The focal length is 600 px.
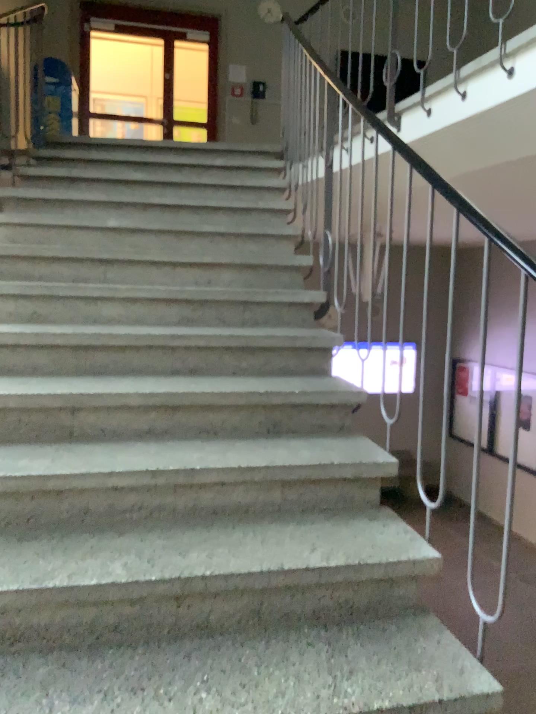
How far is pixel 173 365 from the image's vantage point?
2.20 meters

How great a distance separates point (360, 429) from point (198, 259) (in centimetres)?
131

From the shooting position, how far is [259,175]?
383cm

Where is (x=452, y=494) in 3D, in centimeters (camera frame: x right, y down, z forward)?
(48, 38, 157)

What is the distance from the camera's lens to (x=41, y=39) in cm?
414

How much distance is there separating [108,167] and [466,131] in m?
2.19

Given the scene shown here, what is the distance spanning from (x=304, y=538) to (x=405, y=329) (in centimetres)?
67

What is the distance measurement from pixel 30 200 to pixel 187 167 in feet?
3.39

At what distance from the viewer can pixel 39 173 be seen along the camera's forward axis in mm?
3662

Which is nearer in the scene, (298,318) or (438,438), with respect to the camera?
(438,438)

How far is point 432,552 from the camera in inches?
60.8

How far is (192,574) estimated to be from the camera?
140 cm

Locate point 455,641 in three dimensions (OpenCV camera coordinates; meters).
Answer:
(0.43, 0.67, 1.39)

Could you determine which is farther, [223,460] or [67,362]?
[67,362]

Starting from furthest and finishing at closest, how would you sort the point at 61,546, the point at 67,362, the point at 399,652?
the point at 67,362 → the point at 61,546 → the point at 399,652

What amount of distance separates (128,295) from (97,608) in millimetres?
1459

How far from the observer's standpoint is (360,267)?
7.13 ft

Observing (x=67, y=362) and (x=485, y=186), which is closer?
(x=67, y=362)

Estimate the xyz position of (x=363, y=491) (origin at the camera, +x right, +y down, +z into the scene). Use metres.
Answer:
(0.29, 0.43, 1.80)

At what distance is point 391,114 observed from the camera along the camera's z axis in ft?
10.4

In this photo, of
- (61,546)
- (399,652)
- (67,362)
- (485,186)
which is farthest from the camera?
(485,186)

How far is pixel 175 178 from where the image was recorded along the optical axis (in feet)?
12.3

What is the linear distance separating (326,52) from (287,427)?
2876 millimetres
